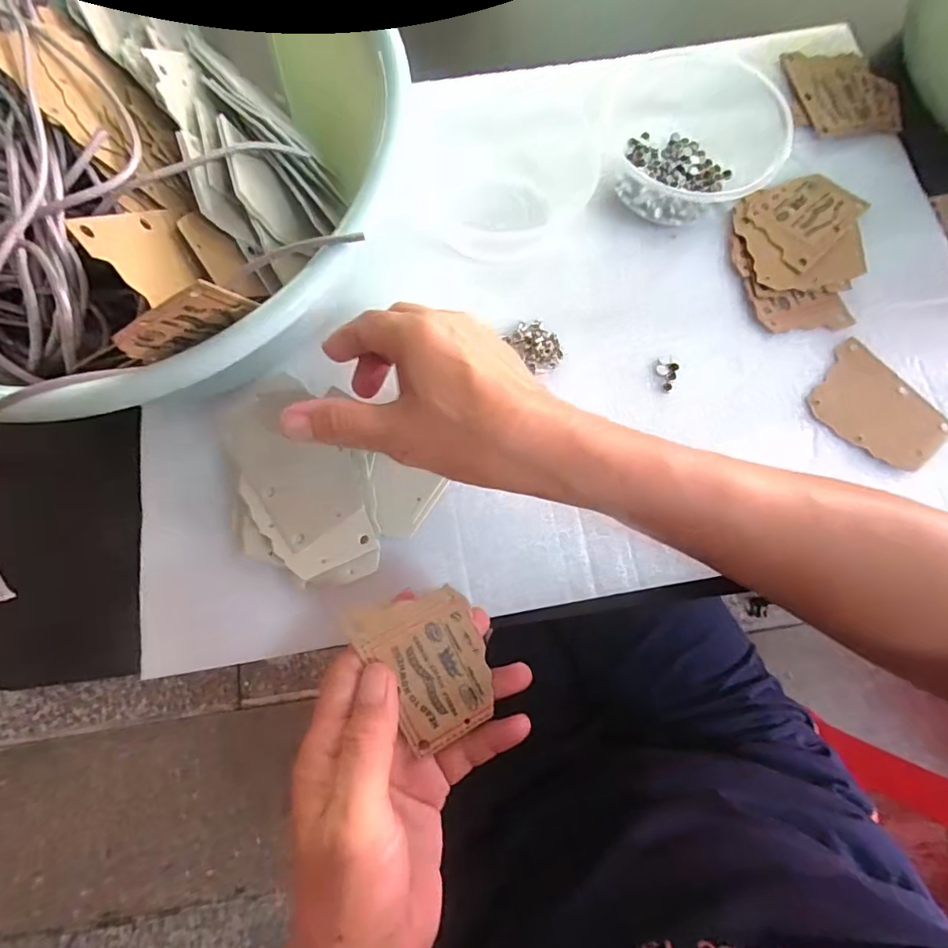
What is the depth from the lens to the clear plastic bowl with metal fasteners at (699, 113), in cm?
34.8
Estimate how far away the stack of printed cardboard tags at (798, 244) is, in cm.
34.0
